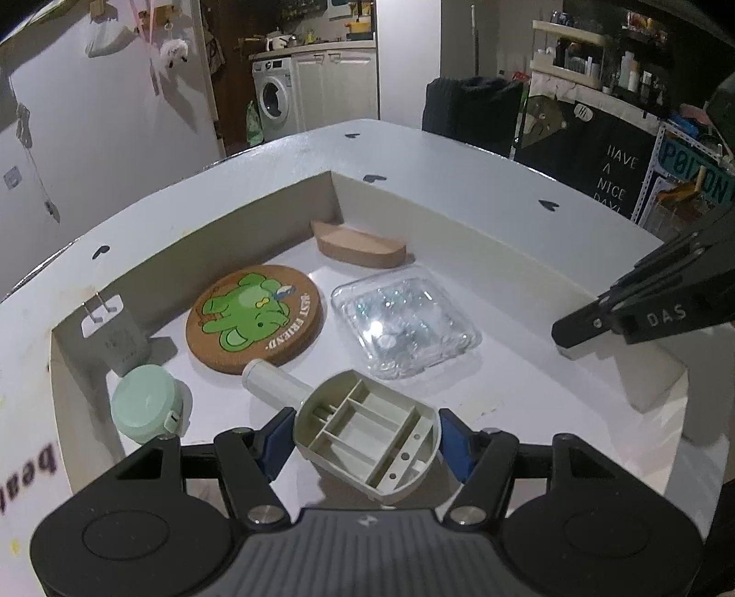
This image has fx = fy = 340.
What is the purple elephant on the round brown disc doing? The elephant on the disc is green, not purple, and it seems to be posed with a small bird-like figure.
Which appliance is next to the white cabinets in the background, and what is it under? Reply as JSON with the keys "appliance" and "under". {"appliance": "washing machine", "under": "countertop"}
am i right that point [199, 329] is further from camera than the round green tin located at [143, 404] Yes
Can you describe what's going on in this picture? A black gripper with blue pads is holding a pale, round piece with compartments over a large white open box on a table. Several small items lie in the box, and another black robotic finger reaches in from the right. Behind the table is a home interior with a washing machine, cabinets and shelves.
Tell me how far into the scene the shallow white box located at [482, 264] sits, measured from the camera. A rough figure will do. The depth of the shallow white box located at [482, 264] is 220 mm.
